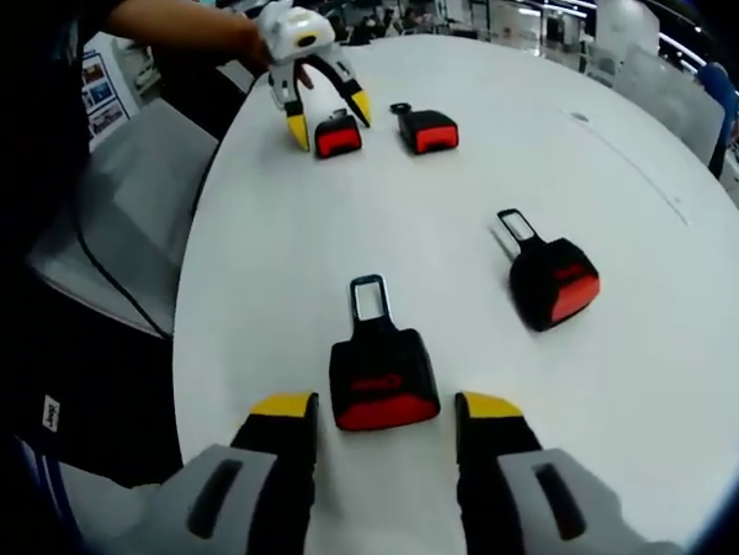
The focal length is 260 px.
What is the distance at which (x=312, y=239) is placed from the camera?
200 mm

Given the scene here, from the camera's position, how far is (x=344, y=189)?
0.228m

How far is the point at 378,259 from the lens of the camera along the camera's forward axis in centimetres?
17.7

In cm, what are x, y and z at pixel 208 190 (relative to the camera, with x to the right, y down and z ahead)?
(-22.8, -12.3, 30.3)

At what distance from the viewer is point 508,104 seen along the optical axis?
11.67 inches

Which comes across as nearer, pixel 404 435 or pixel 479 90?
pixel 404 435

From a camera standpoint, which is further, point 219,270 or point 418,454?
point 219,270

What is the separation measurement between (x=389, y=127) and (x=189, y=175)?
1.124 feet

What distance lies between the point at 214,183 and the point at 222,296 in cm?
22.0

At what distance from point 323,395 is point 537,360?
0.123 metres

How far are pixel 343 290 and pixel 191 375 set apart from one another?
13.7 centimetres

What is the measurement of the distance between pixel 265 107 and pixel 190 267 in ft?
1.580

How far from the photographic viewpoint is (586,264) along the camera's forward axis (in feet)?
0.363

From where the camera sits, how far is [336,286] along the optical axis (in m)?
0.172

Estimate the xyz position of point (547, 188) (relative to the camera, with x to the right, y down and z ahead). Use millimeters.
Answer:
(161, -82, 187)

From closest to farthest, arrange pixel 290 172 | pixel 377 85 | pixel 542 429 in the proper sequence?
1. pixel 542 429
2. pixel 290 172
3. pixel 377 85

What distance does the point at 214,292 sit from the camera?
0.633 ft

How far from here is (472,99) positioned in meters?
0.314

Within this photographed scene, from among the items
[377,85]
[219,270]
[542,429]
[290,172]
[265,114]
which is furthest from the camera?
[265,114]

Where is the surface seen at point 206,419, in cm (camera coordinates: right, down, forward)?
(-11.4, 9.8, 13.5)

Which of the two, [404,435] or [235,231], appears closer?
[404,435]

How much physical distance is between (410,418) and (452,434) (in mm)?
31

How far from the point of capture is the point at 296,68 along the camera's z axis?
241 mm
